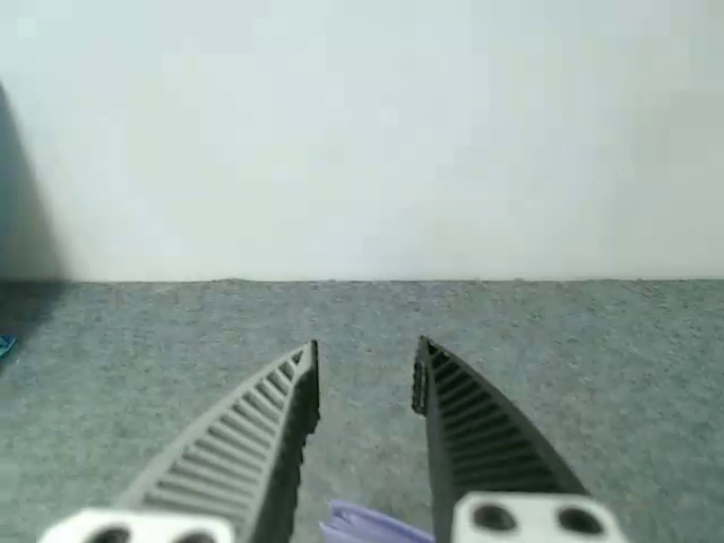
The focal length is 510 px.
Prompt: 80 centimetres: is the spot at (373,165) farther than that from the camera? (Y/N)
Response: N

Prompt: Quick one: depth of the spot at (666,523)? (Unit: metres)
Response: 0.363 metres

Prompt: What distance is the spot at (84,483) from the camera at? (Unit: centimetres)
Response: 36.3 centimetres

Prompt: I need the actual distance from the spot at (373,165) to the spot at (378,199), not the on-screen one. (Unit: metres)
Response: 0.036 metres

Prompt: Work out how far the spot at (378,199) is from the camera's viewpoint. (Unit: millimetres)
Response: 508 millimetres

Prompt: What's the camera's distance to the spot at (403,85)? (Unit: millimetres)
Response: 445 millimetres

